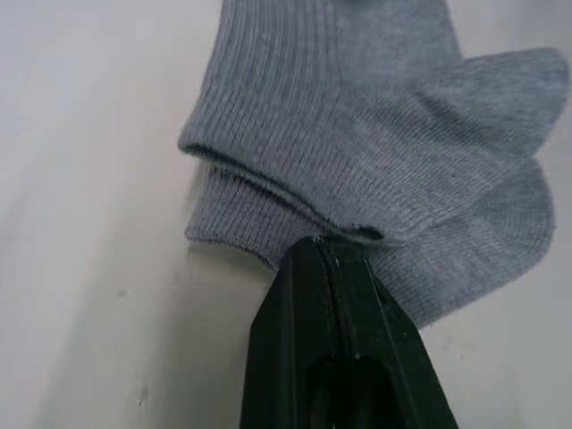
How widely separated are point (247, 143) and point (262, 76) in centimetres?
2.2

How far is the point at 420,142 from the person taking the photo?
10.5 centimetres

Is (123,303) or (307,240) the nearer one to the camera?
(307,240)

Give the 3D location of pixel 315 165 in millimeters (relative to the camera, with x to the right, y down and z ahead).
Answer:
(8, -13, 94)

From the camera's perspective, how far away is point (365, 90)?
10.9 cm

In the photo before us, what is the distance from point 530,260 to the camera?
0.100 meters

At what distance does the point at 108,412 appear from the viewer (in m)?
0.100

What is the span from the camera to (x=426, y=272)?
0.305 ft

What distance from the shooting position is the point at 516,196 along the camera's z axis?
0.337ft

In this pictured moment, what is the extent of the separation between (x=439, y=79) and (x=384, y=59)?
0.019m

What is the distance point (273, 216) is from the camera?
0.090 metres

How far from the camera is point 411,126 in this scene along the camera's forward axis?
0.347 feet

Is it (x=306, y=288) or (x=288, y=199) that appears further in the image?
(x=288, y=199)

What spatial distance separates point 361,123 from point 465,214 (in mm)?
39

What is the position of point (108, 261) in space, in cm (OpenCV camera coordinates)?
(-6.0, 1.6, 11.8)

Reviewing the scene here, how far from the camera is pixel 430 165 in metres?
0.102

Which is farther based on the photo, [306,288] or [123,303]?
[123,303]

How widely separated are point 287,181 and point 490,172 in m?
0.061

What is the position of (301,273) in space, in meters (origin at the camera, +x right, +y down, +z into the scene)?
(0.003, 0.012, 0.071)

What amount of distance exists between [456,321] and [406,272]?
0.074 ft

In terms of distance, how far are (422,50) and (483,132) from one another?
0.041m
